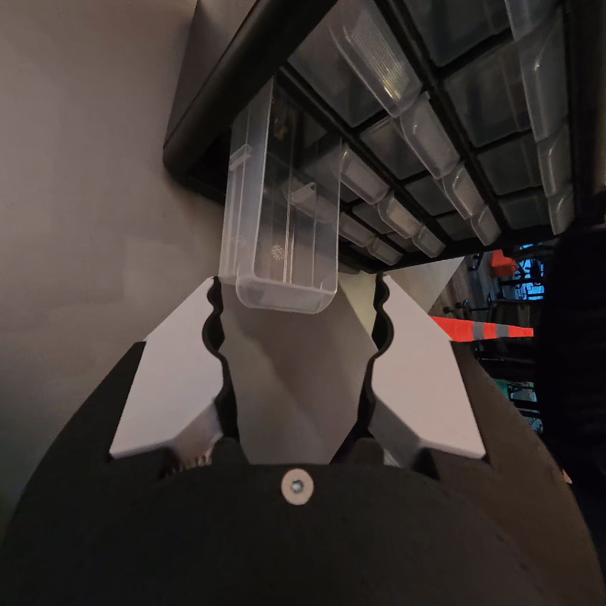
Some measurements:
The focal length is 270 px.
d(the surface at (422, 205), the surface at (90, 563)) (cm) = 25.2
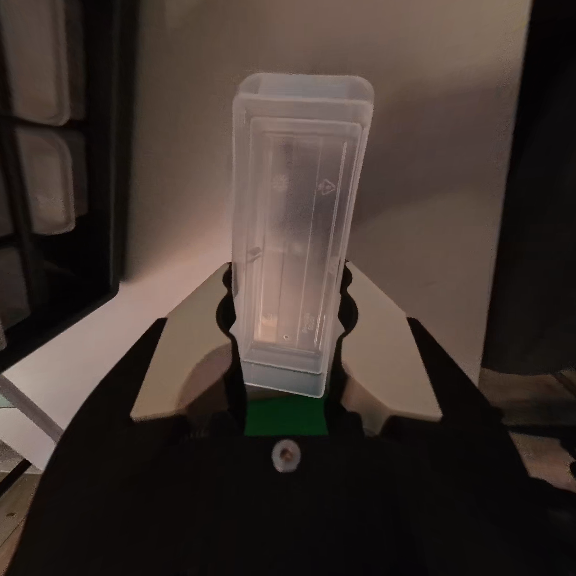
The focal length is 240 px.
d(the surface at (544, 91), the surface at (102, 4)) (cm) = 23.0
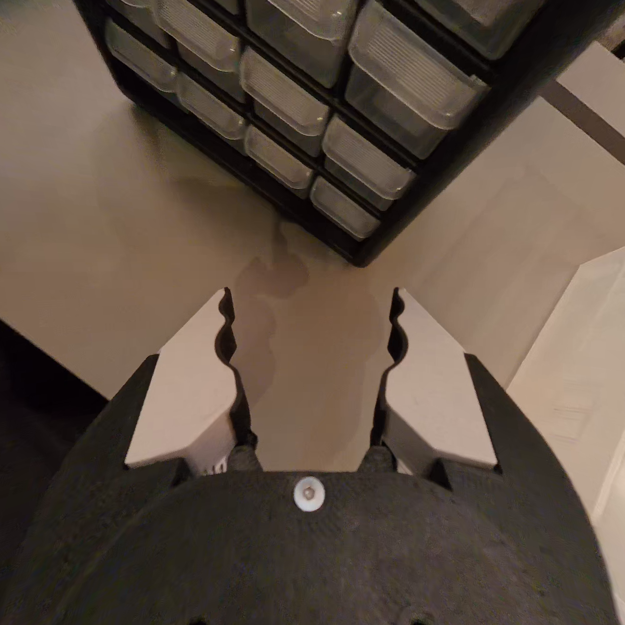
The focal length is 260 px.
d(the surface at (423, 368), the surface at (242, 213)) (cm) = 21.2
